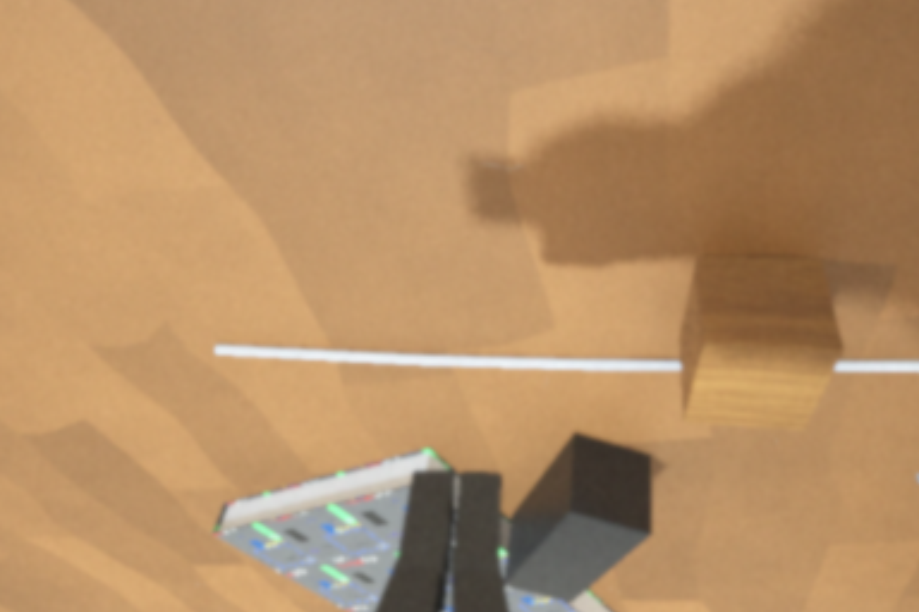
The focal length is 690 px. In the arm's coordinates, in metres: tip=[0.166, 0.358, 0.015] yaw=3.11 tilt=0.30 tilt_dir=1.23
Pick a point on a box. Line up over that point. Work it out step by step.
Box: pixel (580, 519)
Where the gripper would land: (509, 203)
Error right in the picture ≈ 0.032 m
Error up in the picture ≈ -0.107 m
Picture right, in the arm's axes = (cos(yaw), sin(yaw)) = (cos(3.11), sin(3.11)) = (-1.000, 0.032)
Picture up, in the arm's axes = (-sin(yaw), cos(yaw)) = (-0.032, -1.000)
Move = error right · picture right + error up · picture up = 0.032 · (-1.000, 0.032) + (-0.107) · (-0.032, -1.000) = (-0.029, 0.108) m
New position = tip + move = (0.166, 0.358) + (-0.029, 0.108) = (0.137, 0.466) m
Length of the move = √((-0.029)² + 0.108²) = 0.112 m
Lined up before moving (within 0.02 m)? 0.112 ≥ 0.02, so no
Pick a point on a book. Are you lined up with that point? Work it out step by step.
Book: pixel (360, 543)
Where the gripper would land: (509, 203)
Error right in the picture ≈ -0.065 m
Error up in the picture ≈ -0.190 m
Picture right, in the arm's axes = (cos(yaw), sin(yaw)) = (cos(3.11), sin(3.11)) = (-1.000, 0.032)
Picture up, in the arm's axes = (-sin(yaw), cos(yaw)) = (-0.032, -1.000)
Move = error right · picture right + error up · picture up = -0.065 · (-1.000, 0.032) + (-0.190) · (-0.032, -1.000) = (0.071, 0.188) m
New position = tip + move = (0.166, 0.358) + (0.071, 0.188) = (0.237, 0.546) m
Length of the move = √(0.071² + 0.188²) = 0.201 m
Lined up (within 0.02 m)? 0.201 ≥ 0.02, so no
